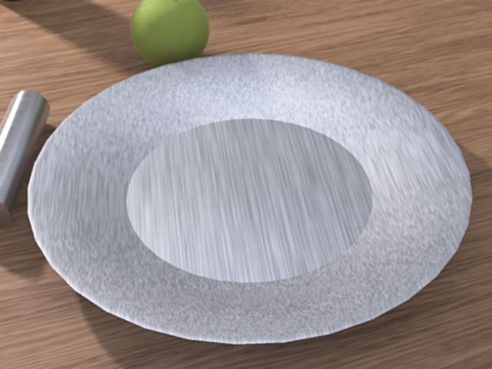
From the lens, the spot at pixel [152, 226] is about 46.5cm away.
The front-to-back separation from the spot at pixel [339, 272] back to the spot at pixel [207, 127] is 10.9cm.
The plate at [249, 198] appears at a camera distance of 48.2cm.
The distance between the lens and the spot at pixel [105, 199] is 47.8cm.
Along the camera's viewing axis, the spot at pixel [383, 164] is 50.0cm out.
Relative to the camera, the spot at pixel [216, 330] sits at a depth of 38.4cm.
